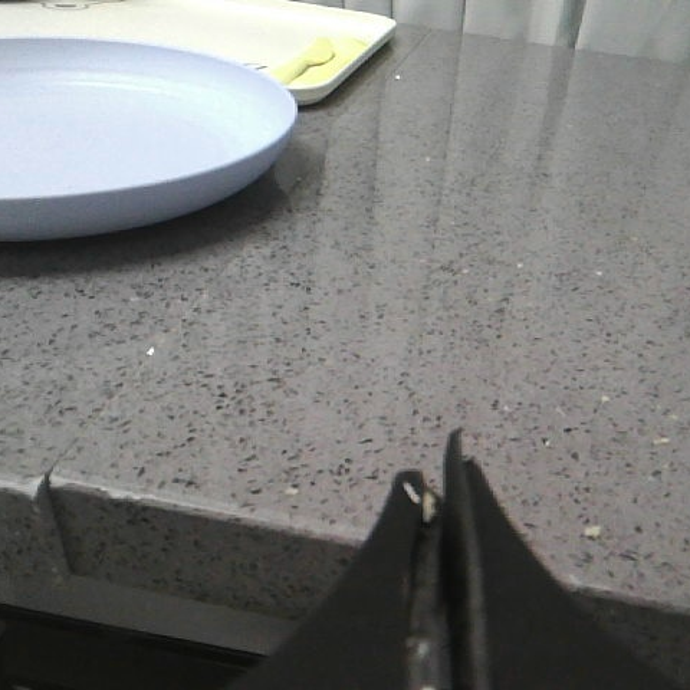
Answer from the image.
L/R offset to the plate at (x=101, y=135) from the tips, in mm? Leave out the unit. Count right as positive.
-176

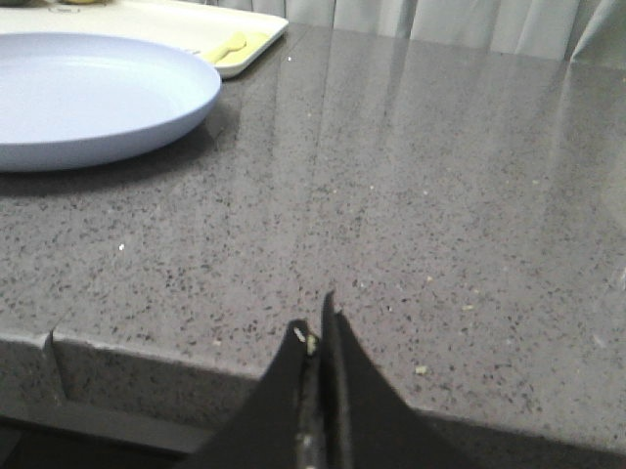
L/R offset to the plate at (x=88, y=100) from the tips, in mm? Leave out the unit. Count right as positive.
-176

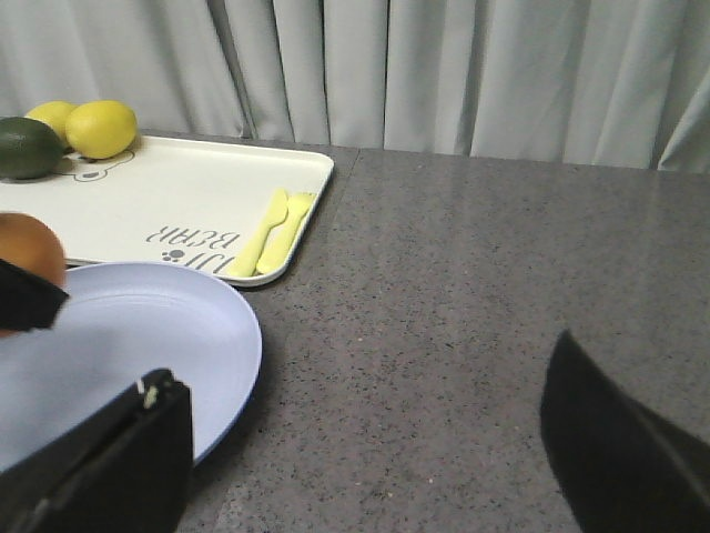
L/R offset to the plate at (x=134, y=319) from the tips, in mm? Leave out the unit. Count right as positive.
-173

